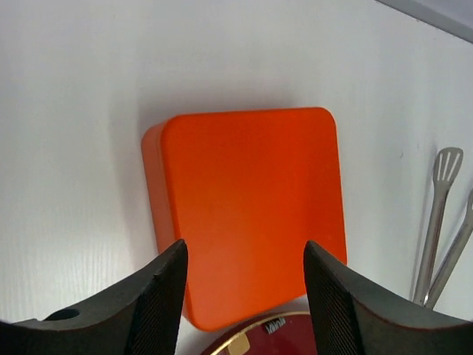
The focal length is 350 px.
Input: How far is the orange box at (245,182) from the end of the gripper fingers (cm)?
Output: ~15.7 cm
